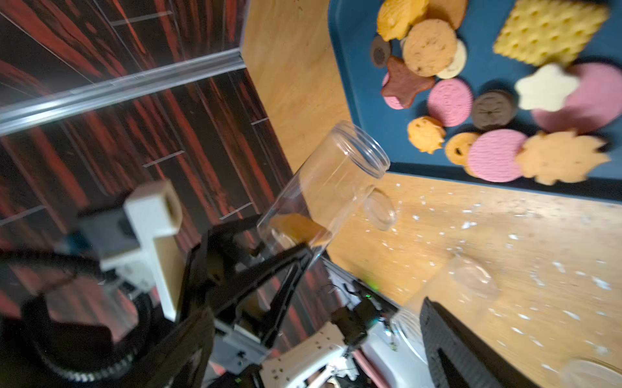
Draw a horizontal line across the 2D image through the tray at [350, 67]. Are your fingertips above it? Nope.
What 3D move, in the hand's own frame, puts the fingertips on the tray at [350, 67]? Right 1.8 inches, up 3.9 inches, forward 11.0 inches.
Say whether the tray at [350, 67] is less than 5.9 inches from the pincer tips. Nope.
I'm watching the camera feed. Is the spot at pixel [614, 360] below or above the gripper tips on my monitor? Below.
